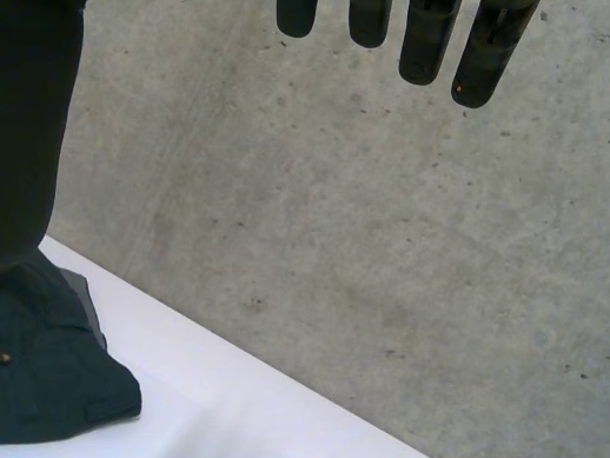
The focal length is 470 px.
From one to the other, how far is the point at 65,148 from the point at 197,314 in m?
0.334

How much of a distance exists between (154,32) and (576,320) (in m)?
0.711

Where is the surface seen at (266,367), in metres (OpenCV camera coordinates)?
(-0.057, 0.204, 0.690)

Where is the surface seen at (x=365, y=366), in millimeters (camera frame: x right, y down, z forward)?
(87, 199, 686)

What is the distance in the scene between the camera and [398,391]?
0.685 meters

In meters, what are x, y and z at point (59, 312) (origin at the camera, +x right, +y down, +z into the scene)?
(-0.251, 0.086, 0.461)

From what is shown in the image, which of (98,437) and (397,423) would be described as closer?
(98,437)

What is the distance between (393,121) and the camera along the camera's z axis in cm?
63.4

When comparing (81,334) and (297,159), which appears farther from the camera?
(297,159)

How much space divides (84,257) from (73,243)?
0.031 metres

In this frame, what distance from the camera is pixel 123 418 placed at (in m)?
0.436

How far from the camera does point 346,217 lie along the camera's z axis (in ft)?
2.164

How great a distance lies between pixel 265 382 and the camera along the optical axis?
64.7 centimetres

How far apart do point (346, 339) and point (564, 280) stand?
30.0cm

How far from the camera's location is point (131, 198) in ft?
2.297

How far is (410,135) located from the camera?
633 mm

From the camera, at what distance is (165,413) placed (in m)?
0.484

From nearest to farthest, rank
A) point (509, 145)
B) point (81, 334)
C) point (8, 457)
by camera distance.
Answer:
point (8, 457)
point (81, 334)
point (509, 145)

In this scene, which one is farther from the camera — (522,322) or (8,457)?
(522,322)

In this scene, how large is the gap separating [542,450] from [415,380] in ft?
0.629

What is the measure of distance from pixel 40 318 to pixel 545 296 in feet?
1.998

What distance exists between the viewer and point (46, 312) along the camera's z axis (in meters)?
0.450

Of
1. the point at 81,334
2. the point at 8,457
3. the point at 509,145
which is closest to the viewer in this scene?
the point at 8,457
